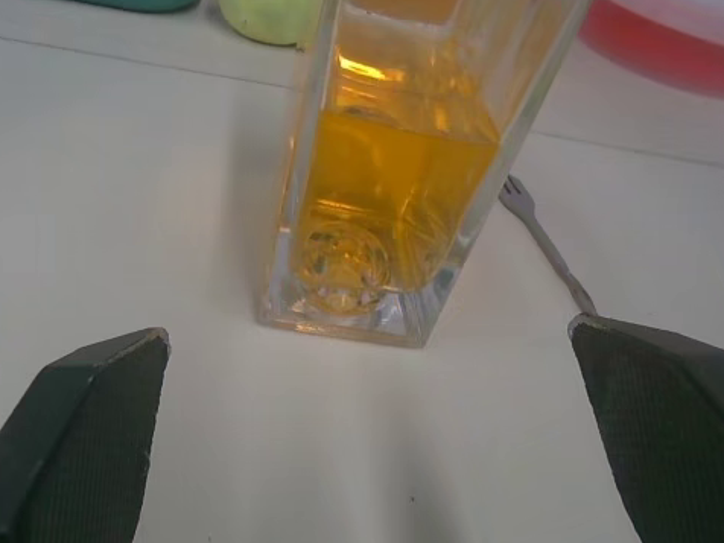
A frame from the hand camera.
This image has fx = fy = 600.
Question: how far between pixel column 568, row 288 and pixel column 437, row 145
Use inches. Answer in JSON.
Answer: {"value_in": 3.9}

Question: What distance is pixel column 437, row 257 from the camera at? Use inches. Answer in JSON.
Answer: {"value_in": 7.1}

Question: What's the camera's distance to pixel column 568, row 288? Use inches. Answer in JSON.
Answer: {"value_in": 9.0}

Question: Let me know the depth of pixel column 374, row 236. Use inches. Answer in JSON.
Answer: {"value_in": 6.9}

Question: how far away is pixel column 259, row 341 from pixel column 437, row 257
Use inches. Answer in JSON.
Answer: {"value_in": 2.3}

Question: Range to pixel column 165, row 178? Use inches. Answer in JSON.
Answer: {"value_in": 8.7}

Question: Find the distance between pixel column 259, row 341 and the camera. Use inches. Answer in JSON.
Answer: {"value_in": 6.7}

